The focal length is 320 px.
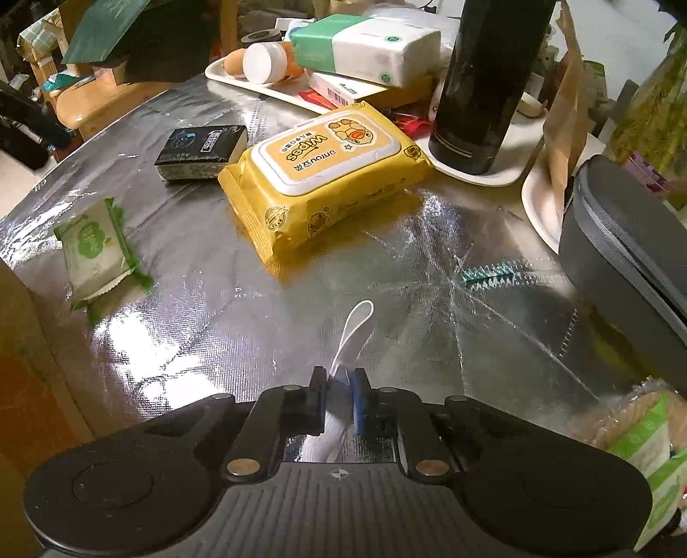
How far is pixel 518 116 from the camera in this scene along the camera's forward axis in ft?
1.095

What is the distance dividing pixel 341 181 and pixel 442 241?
85 millimetres

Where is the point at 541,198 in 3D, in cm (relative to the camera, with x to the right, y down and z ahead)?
(17.5, -8.6, 23.0)

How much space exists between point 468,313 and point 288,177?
5.56 inches

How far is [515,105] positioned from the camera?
19.2 cm

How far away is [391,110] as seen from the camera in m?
0.270

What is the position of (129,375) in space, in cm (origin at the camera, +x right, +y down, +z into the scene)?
(-13.3, 4.9, 16.7)

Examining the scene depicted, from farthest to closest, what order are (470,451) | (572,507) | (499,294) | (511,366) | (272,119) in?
(272,119) > (499,294) > (511,366) > (470,451) > (572,507)

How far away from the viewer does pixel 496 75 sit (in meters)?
0.172

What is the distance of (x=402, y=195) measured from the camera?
0.241 metres

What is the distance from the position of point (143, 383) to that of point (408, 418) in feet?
0.542

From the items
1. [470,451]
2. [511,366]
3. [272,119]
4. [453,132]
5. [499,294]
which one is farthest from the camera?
[272,119]

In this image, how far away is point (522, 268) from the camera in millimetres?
211

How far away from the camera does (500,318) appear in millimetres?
193

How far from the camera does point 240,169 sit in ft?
0.674

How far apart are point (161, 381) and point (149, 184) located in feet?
0.611

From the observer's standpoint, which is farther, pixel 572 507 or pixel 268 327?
pixel 268 327

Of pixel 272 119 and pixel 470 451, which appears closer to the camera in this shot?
pixel 470 451

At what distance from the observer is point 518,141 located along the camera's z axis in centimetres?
28.4

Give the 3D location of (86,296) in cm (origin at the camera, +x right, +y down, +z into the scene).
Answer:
(-17.4, -0.1, 17.2)

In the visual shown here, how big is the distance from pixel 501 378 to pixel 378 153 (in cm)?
16.5

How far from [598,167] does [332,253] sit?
220 mm
